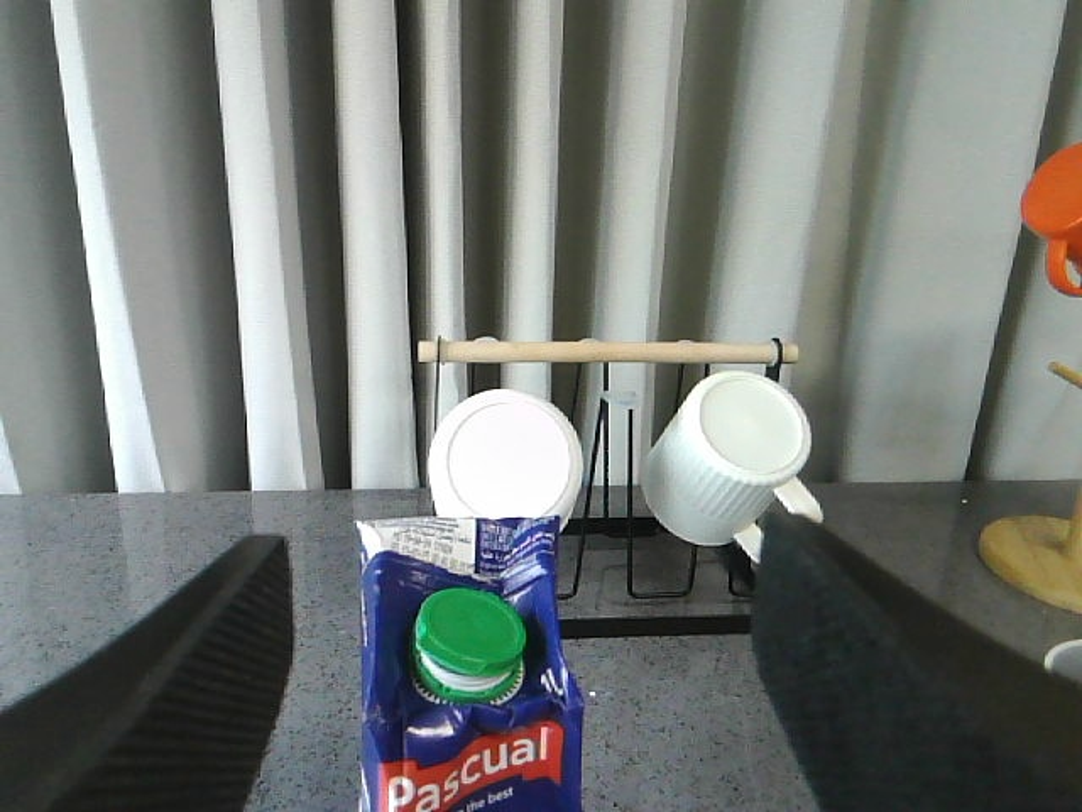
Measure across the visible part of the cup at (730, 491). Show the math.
Physical size ~ 11.6 cm
Edge pixels: (695, 544), (794, 398)
Size in pixels = sqrt((794 - 695)**2 + (544 - 398)**2) = 176 px
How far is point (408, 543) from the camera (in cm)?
25.2
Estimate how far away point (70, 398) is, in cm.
68.6
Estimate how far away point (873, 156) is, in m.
0.672
